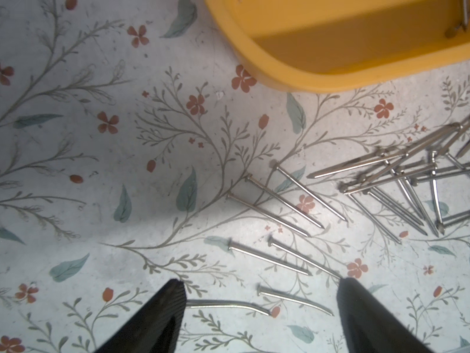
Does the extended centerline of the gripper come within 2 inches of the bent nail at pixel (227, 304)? No.
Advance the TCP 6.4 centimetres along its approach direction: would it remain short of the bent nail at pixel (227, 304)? No.
